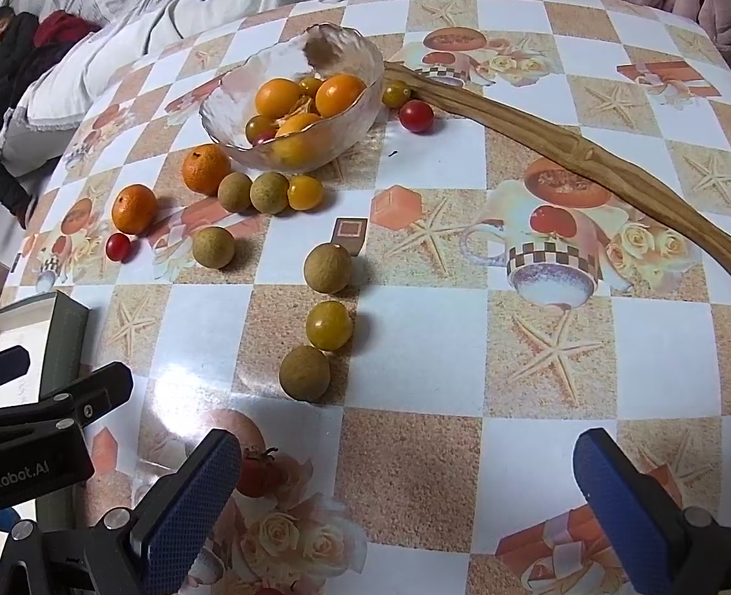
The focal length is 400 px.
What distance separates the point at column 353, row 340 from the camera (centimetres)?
19.8 centimetres
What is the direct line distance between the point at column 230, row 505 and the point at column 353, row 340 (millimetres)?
110 millimetres
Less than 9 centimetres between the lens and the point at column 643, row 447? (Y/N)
N
